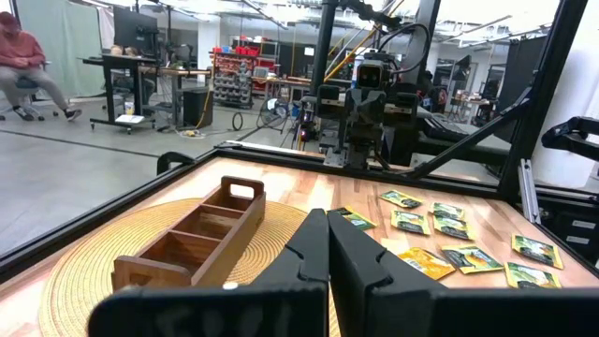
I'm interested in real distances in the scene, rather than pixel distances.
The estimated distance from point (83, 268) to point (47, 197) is 2266 millimetres.
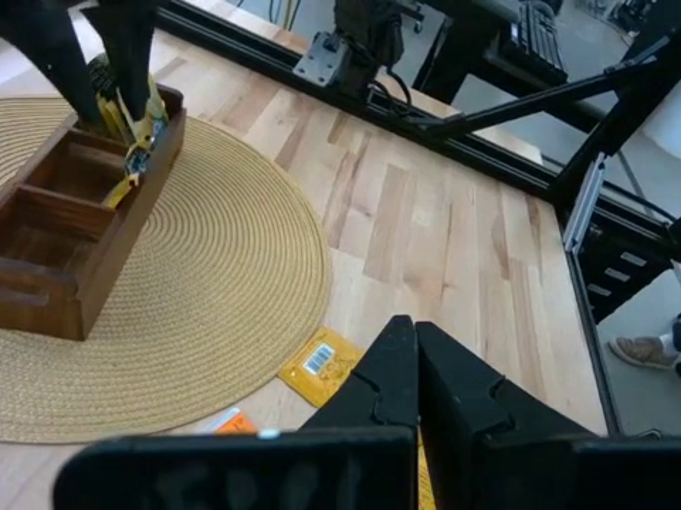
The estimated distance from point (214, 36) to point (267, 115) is 165 millimetres.
